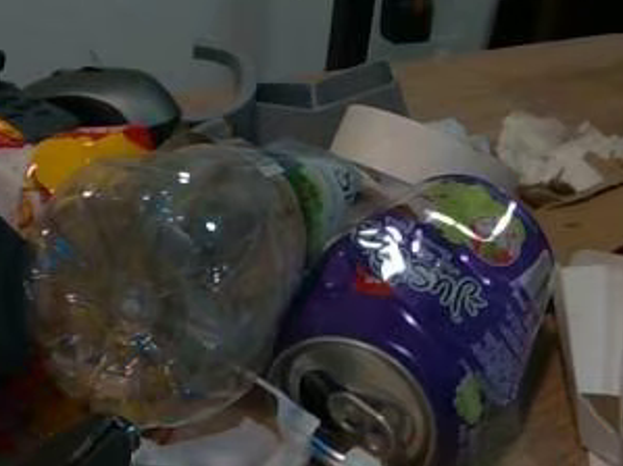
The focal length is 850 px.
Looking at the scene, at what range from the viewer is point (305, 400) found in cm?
23.3

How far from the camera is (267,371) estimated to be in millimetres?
234

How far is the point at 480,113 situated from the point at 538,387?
25.9 centimetres

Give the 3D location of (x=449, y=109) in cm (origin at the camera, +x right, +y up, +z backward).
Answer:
(8.2, 7.4, -51.0)

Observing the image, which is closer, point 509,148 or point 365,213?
point 365,213

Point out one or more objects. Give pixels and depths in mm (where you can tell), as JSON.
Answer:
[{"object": "purple can", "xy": [426, 321], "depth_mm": 233}, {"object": "clear plastic bottle", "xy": [169, 277]}]

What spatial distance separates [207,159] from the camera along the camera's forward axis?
0.696ft

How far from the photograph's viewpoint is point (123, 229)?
193 millimetres

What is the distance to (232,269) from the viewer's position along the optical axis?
202 mm

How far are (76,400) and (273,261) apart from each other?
59 mm

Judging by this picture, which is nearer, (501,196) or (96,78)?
(501,196)

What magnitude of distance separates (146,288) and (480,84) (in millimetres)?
407

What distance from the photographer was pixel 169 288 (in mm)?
196

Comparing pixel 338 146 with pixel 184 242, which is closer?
pixel 184 242

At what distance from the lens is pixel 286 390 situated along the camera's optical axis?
0.768 feet

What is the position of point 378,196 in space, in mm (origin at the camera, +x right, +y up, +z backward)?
(22, 12, -274)

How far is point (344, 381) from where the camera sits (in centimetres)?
22.6

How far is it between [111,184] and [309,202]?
5.8 cm
